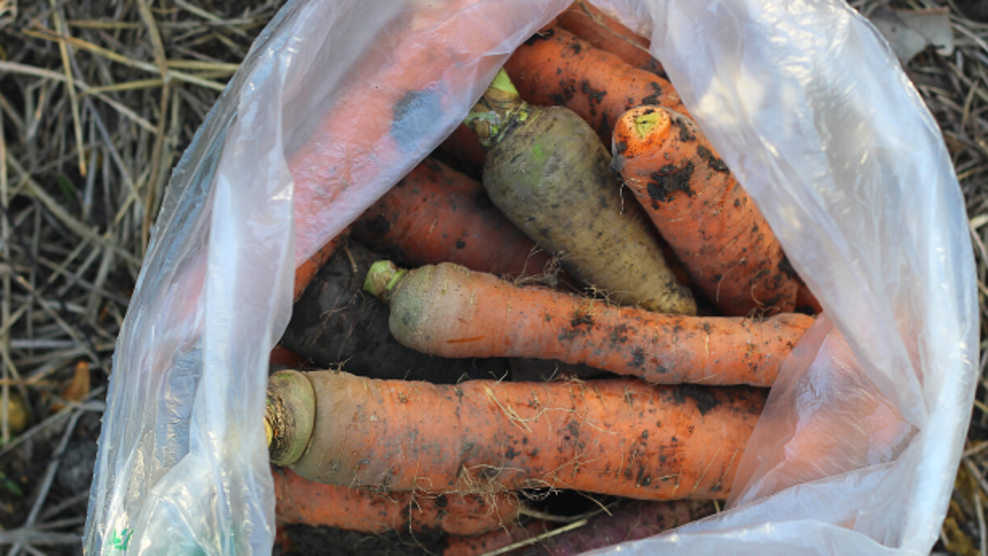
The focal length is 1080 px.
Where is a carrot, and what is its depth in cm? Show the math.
Pixel: (511, 434)
Edges: (265, 425), (743, 439)
Span in the image = √((743 - 265)² + (439 - 425)²) = 478 px
True span ≈ 17.0 cm
Depth = focal length · true span / span in the image = 1080 · 17.0 / 478 = 38.4 cm
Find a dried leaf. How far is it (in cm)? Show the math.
Pixel: (914, 31)
Edges: (873, 24), (953, 36)
Span in the image = √((953 - 873)² + (36 - 24)²) = 81 px
True span ≈ 3.4 cm
Depth = focal length · true span / span in the image = 1080 · 3.4 / 81 = 45.3 cm
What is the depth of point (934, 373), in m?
0.330
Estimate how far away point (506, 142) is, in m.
0.366
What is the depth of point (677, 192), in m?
0.369
